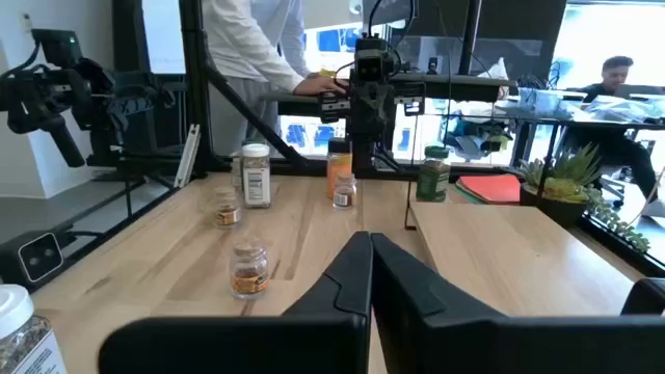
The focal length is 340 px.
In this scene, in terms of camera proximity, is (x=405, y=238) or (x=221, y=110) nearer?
(x=405, y=238)

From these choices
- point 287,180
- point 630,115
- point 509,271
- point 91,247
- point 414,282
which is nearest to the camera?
point 414,282

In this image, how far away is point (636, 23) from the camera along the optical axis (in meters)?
2.600

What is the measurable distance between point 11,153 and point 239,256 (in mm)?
2889

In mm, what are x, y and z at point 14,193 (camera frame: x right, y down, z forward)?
(-2328, 40, 2388)

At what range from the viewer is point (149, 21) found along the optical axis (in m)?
2.163

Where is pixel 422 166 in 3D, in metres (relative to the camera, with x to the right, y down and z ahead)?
(0.152, -0.039, 0.618)

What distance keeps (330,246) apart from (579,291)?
0.951 feet

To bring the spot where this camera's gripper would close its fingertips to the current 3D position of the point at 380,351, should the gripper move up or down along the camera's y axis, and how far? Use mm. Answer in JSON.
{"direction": "down", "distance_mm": 130}

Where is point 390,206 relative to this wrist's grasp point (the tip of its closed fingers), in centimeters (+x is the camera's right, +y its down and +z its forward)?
(8.4, 1.5, 51.7)

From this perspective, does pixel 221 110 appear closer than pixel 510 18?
Yes

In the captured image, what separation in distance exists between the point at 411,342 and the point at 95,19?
322.7 centimetres

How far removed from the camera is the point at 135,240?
47.6cm

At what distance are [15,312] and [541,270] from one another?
42.9 centimetres

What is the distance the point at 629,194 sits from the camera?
2.567 metres

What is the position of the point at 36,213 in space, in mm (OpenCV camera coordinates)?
(-1983, 166, 2186)

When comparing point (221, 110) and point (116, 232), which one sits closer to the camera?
point (116, 232)

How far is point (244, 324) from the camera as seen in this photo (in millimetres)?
35

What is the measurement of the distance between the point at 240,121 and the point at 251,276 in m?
0.522

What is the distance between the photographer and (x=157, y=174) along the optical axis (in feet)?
2.647

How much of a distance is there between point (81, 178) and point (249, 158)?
284.1cm

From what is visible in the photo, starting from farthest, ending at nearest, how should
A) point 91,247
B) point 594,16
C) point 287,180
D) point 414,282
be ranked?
point 594,16 > point 287,180 > point 91,247 > point 414,282

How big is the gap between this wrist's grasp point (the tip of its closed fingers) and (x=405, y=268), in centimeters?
3.2

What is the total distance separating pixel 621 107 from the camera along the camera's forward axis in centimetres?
216.1

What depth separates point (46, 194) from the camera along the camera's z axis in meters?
2.402

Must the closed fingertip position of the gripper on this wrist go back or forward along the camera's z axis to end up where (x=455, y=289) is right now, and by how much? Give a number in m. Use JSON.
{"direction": "back", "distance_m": 0.041}

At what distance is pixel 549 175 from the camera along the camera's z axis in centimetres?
56.1
